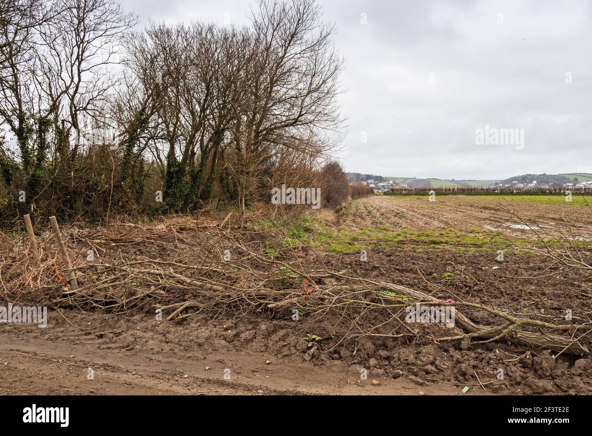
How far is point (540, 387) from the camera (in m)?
3.67
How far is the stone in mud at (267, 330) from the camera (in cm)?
516.0
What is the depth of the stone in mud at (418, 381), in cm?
389.4
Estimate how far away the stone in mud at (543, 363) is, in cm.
396.5
